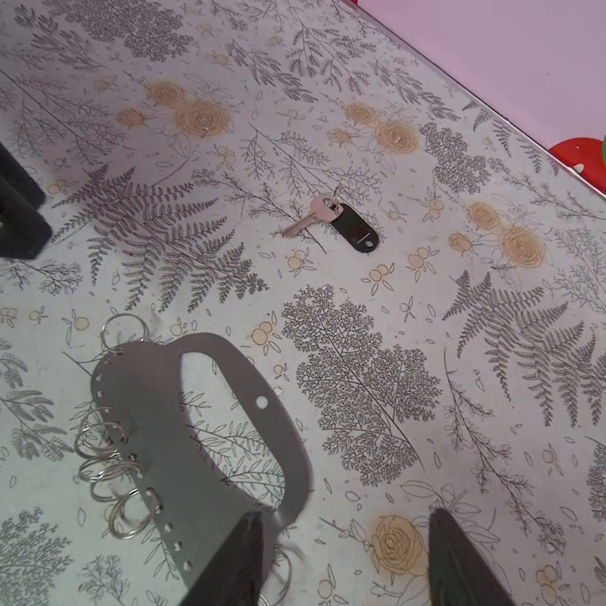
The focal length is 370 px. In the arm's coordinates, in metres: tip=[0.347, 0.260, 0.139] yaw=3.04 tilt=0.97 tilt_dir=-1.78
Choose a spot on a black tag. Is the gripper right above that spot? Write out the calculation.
Black tag: at (350, 226)
Spot straight below the gripper: (305, 535)
Error right in the image ≈ 0.024 m
Error up in the image ≈ 0.199 m
Image right, in the arm's axes = (cos(yaw), sin(yaw)) = (cos(3.04), sin(3.04)) = (-0.995, 0.101)
Image up, in the arm's axes = (-sin(yaw), cos(yaw)) = (-0.101, -0.995)
Move = error right · image right + error up · image up = 0.024 · (-0.995, 0.101) + 0.199 · (-0.101, -0.995) = (-0.044, -0.196) m
New position = tip + move = (0.347, 0.260) + (-0.044, -0.196) = (0.303, 0.064) m
Length of the move = √((-0.044)² + (-0.196)²) = 0.201 m
Lined up (within 0.02 m)? 0.201 ≥ 0.02, so no
